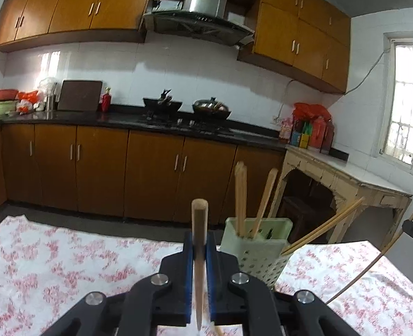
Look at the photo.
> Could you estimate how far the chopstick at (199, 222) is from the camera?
around 0.10 meters
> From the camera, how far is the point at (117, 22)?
around 1.23 meters
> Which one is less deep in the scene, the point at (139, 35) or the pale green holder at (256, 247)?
the pale green holder at (256, 247)
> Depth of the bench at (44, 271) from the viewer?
around 0.27 meters
